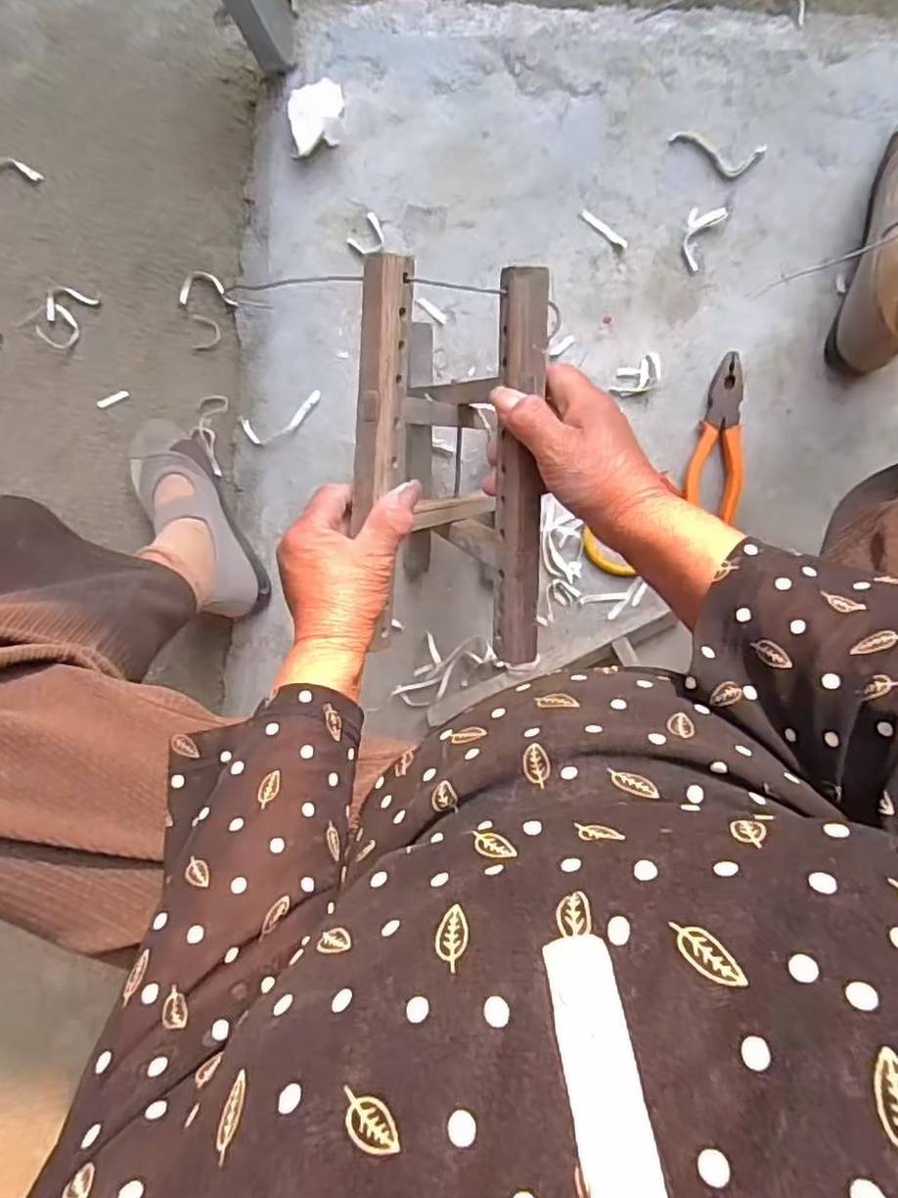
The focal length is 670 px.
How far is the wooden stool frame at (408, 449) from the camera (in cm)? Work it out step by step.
Endpoints: (520, 267), (508, 668)
Actual span: about 33.6 cm
Apparent span = sqrt((520 - 508)^2 + (668 - 267)^2) = 401 px
Depth = focal length * actual span / apparent span = 670 * 33.6 / 401 = 56.1 cm
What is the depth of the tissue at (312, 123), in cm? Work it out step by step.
Endpoints: (307, 84), (307, 157)
Actual span: about 7.2 cm
Apparent span = 157 - 84 = 73 px
Depth = focal length * actual span / apparent span = 670 * 7.2 / 73 = 66.1 cm
